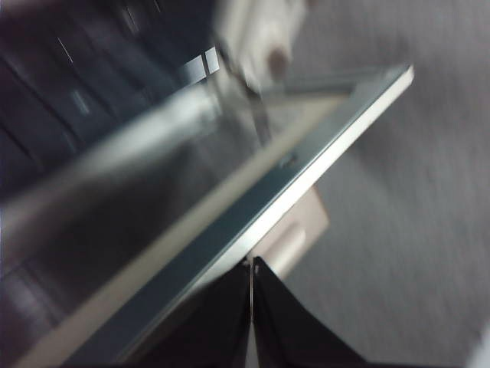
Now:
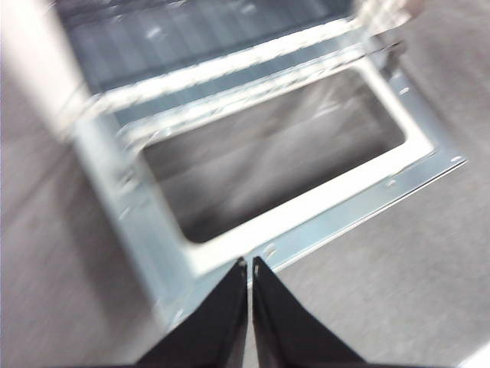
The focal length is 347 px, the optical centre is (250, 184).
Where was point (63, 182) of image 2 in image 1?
out of view
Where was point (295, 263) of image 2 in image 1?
out of view
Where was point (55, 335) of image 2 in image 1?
out of view
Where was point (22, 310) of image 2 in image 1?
out of view
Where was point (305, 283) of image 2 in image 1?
out of view
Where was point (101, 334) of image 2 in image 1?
out of view
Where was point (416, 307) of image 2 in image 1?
out of view
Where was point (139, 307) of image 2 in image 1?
out of view
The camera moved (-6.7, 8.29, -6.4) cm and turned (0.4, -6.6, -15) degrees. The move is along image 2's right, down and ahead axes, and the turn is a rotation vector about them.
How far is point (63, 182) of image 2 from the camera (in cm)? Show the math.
Match in image 1: out of view, so can't triangulate
Depth by eye ≈ 27.9 cm
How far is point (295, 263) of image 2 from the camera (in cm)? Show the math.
Match in image 1: out of view, so can't triangulate
Depth by eye ≈ 29.4 cm
